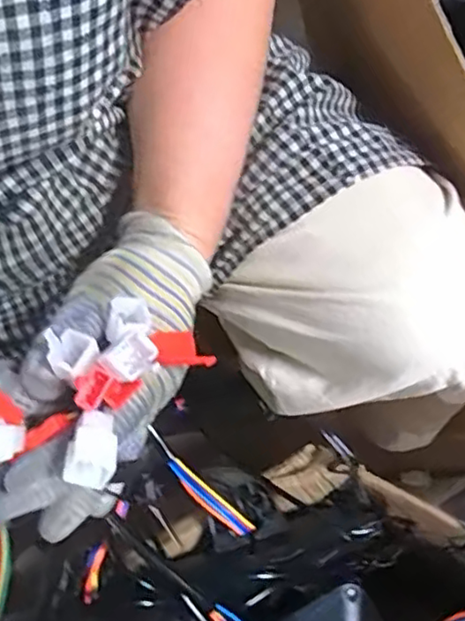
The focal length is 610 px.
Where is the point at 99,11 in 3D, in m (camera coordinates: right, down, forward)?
(-0.055, -0.123, 0.250)

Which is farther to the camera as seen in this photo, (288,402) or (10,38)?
(288,402)

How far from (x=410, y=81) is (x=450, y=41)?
1.74 inches

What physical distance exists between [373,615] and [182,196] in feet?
1.016

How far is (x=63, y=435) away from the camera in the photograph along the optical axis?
282 mm

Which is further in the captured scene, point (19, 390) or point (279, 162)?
point (279, 162)

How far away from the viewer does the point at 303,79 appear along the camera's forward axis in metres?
0.379

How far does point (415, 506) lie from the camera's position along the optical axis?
37.4 cm

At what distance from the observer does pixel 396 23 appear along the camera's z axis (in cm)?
37.1

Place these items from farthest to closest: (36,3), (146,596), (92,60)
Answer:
(146,596) > (92,60) > (36,3)

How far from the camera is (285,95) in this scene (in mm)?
376

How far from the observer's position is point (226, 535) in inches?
16.06

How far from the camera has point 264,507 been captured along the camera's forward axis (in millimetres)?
408

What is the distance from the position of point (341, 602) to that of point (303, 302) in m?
0.213

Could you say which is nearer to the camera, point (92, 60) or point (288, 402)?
point (92, 60)

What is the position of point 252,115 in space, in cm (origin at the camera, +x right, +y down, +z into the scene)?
(1.3, -12.1, 37.3)

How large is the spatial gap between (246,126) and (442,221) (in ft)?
0.432

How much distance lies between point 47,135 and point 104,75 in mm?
39

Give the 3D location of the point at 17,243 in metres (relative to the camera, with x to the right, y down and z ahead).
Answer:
(-0.124, -0.039, 0.356)

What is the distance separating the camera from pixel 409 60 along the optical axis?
0.369 metres

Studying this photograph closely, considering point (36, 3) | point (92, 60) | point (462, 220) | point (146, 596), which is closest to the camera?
point (36, 3)

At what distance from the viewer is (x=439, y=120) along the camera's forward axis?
0.360m

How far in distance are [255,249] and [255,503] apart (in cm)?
17.1
